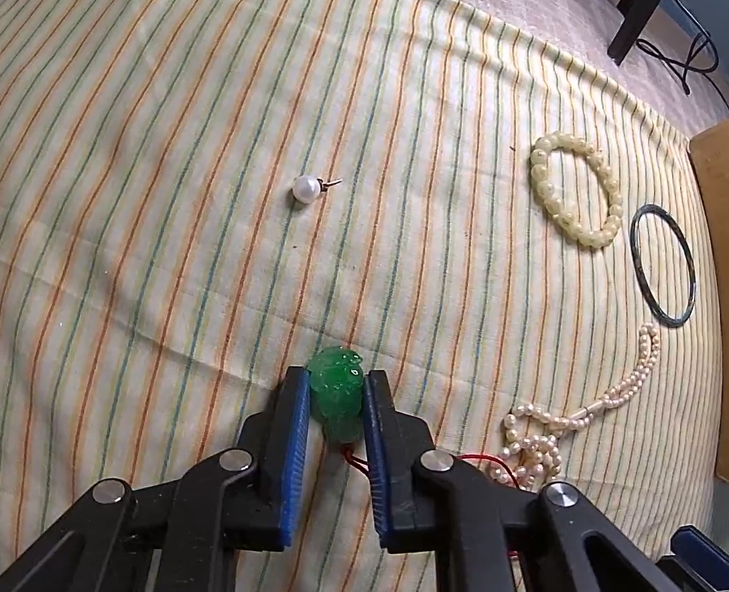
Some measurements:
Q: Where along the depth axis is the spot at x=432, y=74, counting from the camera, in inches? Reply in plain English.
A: In this image, the depth of the spot at x=432, y=74 is roughly 6.1 inches.
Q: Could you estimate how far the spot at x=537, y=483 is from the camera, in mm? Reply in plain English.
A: The camera sees the spot at x=537, y=483 at a depth of 138 millimeters.
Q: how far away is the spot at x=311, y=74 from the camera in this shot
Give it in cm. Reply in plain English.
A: From where the picture was taken, the spot at x=311, y=74 is about 13.7 centimeters away.
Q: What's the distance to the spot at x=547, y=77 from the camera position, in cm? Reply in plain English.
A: In camera coordinates, the spot at x=547, y=77 has a depth of 18.1 centimeters.
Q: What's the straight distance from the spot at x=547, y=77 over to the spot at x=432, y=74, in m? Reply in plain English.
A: Going straight from the spot at x=547, y=77 to the spot at x=432, y=74 covers 0.076 meters.
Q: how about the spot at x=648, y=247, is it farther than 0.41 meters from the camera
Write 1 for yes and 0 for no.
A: 0
